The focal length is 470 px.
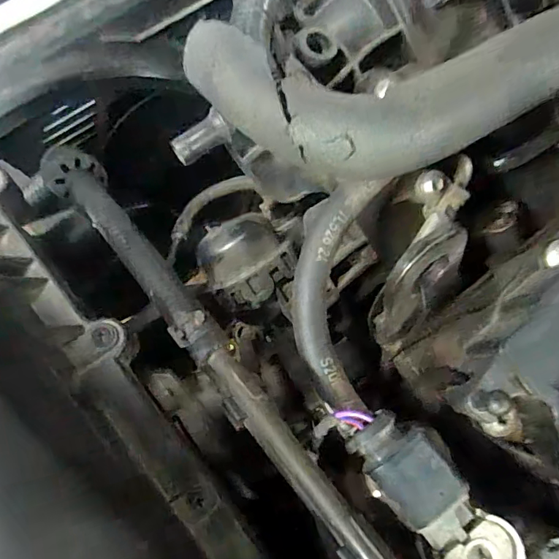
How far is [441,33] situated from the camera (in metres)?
0.25

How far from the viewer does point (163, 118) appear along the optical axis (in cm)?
43.2

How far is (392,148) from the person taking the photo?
179mm

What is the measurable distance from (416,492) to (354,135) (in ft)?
0.42

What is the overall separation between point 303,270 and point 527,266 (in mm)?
91

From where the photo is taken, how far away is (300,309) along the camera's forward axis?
0.20 m

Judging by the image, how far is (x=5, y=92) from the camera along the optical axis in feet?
1.26

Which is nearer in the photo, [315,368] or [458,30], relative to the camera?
[315,368]

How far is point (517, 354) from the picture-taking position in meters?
0.14

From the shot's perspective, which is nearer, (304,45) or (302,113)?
(302,113)

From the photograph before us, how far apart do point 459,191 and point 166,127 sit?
288mm

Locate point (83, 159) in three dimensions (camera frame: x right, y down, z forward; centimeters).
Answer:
(-10.6, -6.4, 28.0)

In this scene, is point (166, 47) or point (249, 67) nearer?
point (249, 67)

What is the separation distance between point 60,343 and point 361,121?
0.507 feet

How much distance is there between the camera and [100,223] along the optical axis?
0.805ft

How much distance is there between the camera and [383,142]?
0.18m

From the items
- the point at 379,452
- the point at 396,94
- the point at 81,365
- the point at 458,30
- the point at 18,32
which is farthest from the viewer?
the point at 18,32

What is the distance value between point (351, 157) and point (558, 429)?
4.78 inches

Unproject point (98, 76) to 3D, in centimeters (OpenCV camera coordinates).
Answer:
(-14.0, -15.8, 40.9)

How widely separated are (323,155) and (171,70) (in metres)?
0.29

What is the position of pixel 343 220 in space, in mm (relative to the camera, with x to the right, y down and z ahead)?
(28, -25, 205)

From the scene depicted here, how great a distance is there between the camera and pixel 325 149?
18.5 cm

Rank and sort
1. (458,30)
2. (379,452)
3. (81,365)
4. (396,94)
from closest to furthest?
(379,452)
(396,94)
(81,365)
(458,30)
